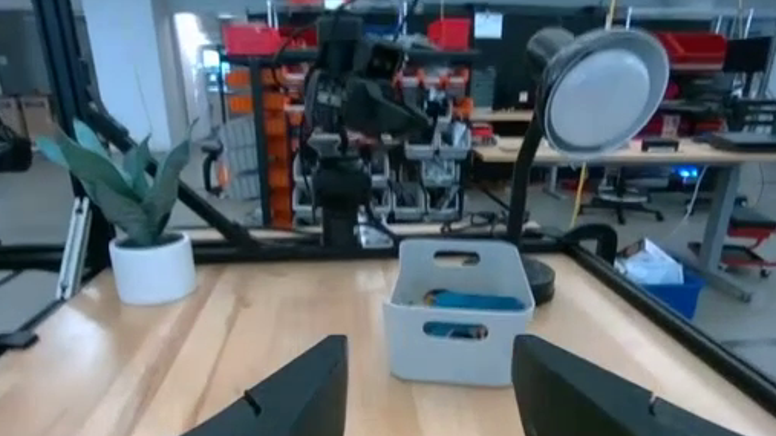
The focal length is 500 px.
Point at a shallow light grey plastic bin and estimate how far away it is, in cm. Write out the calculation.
Position in the image: (427, 358)
Edges: (384, 308), (531, 316)
Span in pixels = √((531 − 384)² + (316 − 308)²) = 147 px
True span ≈ 12.7 cm
Depth = focal length × true span ÷ span in pixels = 500 × 12.7 ÷ 147 = 43.2 cm
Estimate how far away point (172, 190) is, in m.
0.60
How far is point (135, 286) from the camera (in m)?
0.62
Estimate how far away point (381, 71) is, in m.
0.61
